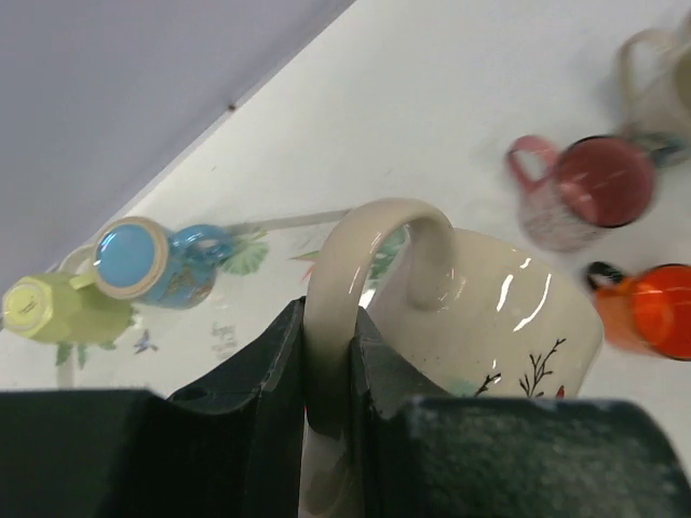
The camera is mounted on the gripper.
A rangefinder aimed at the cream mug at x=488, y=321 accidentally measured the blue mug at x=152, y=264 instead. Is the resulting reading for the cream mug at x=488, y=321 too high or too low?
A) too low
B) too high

B) too high

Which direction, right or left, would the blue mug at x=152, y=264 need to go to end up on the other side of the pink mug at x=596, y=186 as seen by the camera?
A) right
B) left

A) right

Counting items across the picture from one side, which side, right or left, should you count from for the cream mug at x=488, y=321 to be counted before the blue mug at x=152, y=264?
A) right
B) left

A) right

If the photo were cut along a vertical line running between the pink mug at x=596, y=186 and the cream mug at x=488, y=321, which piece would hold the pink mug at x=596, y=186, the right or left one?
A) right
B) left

A) right

